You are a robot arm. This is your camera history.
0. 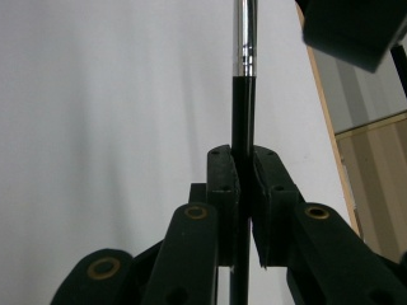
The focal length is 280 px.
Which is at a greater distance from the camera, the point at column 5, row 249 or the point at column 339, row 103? The point at column 339, row 103
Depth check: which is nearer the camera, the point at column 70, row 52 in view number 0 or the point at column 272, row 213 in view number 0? The point at column 272, row 213 in view number 0
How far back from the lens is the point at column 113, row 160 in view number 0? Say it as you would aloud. One hundred forty-six millimetres
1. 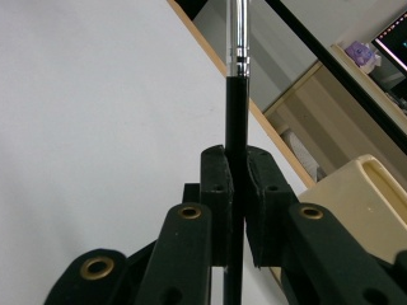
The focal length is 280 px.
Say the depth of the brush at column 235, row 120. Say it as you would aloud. Eighty-eight millimetres
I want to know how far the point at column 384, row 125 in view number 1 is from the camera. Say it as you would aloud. Nine hundred six millimetres
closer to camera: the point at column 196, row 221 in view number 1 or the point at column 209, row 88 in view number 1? The point at column 196, row 221 in view number 1
